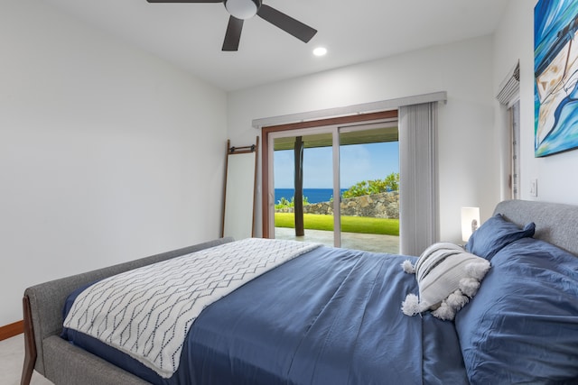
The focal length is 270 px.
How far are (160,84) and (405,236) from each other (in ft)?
11.4

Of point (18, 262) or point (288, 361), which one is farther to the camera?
point (18, 262)

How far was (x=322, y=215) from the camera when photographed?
154 inches

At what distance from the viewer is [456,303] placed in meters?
1.01

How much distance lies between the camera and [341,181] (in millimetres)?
3703

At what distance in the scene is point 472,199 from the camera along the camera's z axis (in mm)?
2918

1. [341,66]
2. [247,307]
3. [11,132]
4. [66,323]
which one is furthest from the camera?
[341,66]

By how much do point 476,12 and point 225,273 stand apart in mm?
3110

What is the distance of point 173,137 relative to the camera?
350cm

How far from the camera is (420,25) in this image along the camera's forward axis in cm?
267

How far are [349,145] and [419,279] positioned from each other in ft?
8.62

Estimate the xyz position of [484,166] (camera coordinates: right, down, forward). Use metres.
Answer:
(2.08, -0.28, 2.88)

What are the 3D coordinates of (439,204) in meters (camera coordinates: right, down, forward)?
(1.69, 0.13, 3.04)

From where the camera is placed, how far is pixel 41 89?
231 cm

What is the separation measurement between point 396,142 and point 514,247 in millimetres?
2539

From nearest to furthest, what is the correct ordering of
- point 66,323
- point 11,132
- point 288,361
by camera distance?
1. point 288,361
2. point 66,323
3. point 11,132

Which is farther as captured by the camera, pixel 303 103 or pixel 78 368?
pixel 303 103

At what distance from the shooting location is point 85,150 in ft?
8.55

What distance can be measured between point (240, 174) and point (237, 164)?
0.17 meters

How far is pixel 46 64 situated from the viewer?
2350 millimetres

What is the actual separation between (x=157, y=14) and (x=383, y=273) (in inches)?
114

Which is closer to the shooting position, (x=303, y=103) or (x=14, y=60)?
(x=14, y=60)

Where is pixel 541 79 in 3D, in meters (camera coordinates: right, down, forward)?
(1.46, -0.65, 1.56)
